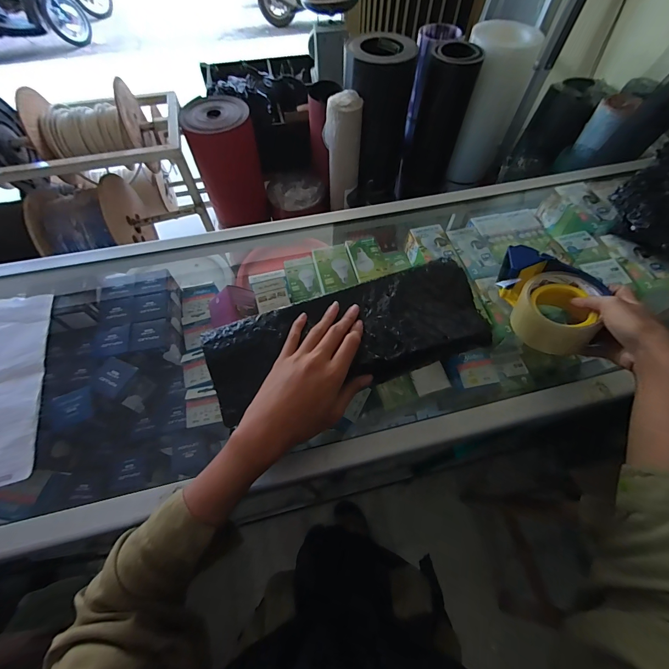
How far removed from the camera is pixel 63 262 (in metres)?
0.497

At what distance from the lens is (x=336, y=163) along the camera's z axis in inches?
47.06

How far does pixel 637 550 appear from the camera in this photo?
0.266 meters

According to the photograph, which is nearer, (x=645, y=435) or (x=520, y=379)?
(x=645, y=435)

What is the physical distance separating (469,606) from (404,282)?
4.836ft

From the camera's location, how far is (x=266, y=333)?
32.7cm

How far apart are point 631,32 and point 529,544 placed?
6.112ft

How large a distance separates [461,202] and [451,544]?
54.19 inches

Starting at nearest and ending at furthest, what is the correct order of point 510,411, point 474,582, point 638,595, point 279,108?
point 638,595
point 510,411
point 474,582
point 279,108

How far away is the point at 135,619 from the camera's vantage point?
0.244 metres

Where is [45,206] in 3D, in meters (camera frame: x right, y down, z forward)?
(-0.963, -0.425, 1.045)

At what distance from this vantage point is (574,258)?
1.647ft

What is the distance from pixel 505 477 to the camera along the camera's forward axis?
1484 millimetres

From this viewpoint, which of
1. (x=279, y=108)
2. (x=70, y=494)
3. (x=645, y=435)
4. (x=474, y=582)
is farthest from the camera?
(x=279, y=108)

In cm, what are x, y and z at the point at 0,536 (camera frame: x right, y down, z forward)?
(-32.8, 19.8, 30.8)

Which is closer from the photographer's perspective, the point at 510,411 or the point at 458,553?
the point at 510,411

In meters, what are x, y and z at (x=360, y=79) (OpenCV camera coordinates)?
(0.090, -0.882, 1.085)

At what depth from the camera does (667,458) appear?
0.883 feet

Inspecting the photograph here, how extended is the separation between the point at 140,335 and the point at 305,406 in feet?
1.200

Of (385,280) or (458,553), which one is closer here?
(385,280)

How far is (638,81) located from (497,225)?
115.0 cm

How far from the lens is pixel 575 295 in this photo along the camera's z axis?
378 millimetres

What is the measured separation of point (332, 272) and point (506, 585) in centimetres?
137.3
